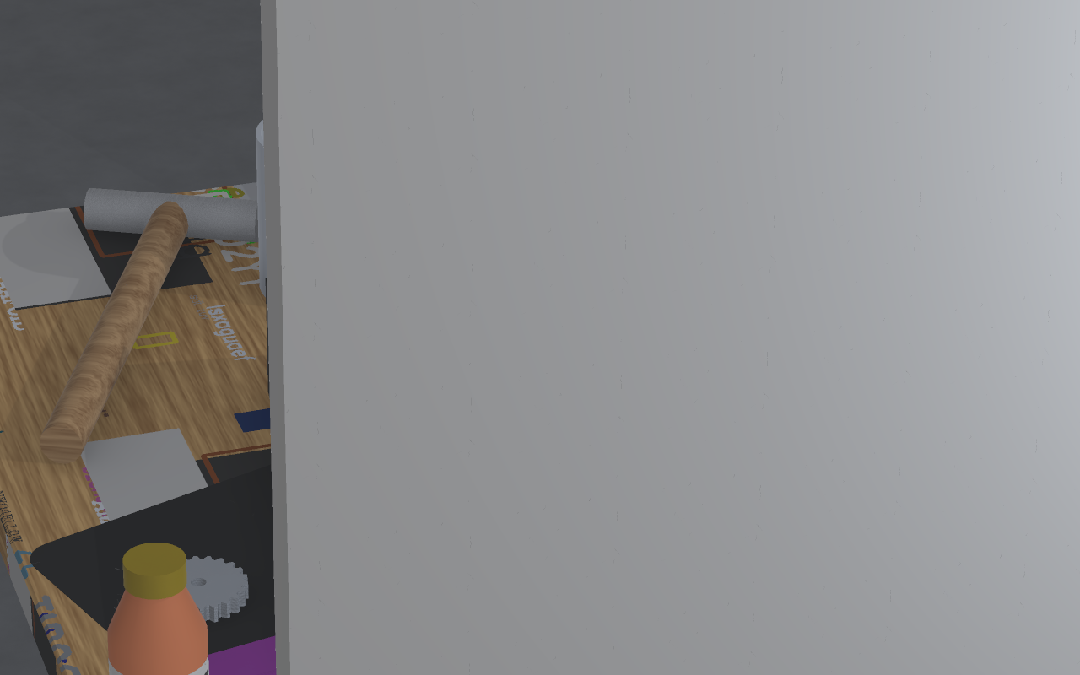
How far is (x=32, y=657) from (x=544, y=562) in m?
1.981

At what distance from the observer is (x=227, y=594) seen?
190.6cm

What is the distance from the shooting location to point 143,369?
2.136 m

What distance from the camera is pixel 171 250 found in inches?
87.86

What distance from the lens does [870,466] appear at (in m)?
1.328

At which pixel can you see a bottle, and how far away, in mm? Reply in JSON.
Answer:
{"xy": [157, 617], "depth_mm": 1703}

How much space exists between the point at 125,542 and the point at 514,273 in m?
0.771

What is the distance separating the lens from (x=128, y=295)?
2.163m

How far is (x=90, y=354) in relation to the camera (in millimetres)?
2098

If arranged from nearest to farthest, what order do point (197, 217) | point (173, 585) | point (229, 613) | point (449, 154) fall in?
point (449, 154)
point (173, 585)
point (229, 613)
point (197, 217)

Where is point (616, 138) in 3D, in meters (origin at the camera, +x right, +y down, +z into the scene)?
(0.026, -0.068, 1.227)

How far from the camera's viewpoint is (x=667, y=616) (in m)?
1.330

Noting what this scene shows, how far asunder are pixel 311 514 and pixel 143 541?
28.56 inches

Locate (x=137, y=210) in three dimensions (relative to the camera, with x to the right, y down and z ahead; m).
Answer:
(-0.253, -0.080, 2.273)

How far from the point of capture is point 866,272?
4.222 feet

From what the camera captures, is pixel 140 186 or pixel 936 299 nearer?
pixel 936 299

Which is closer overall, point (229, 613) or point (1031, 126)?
point (1031, 126)

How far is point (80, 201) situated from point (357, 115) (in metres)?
2.858
